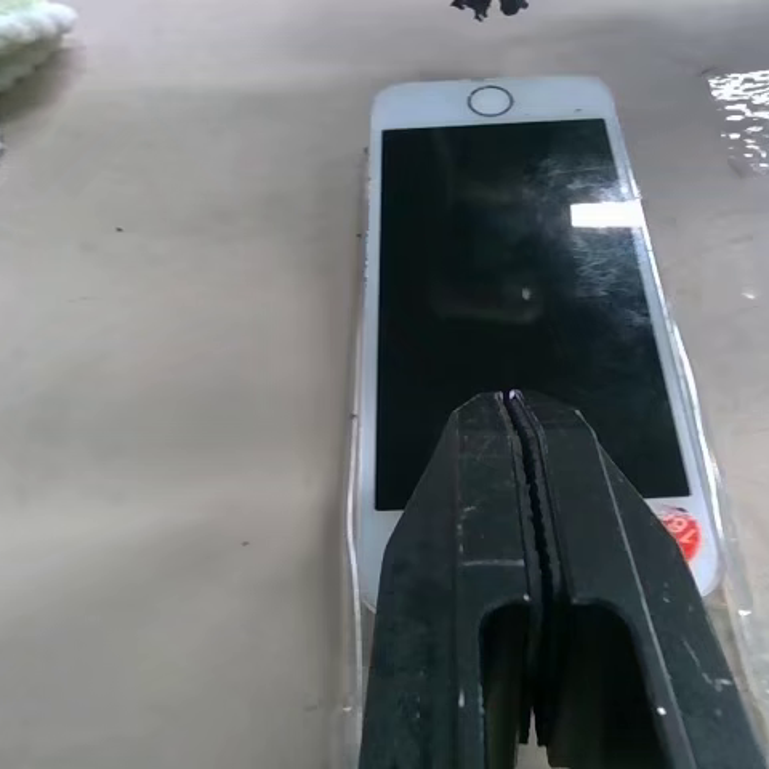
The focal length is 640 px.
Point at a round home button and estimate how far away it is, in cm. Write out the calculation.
Location: (489, 100)
Endpoints: (468, 100), (513, 100)
Size in the image = 513 - 468 = 45 px
Actual size ≈ 1.0 cm
Depth = focal length · actual size / size in the image = 640 · 1.0 / 45 = 14.2 cm
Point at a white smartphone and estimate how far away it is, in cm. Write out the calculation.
Location: (497, 217)
Endpoints: (361, 345), (675, 333)
Size in the image = √((675 - 361)² + (345 - 333)²) = 314 px
Actual size ≈ 5.9 cm
Depth = focal length · actual size / size in the image = 640 · 5.9 / 314 = 12.0 cm
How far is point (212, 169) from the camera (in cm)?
16.2
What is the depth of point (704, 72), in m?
0.174
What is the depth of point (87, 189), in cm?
16.2
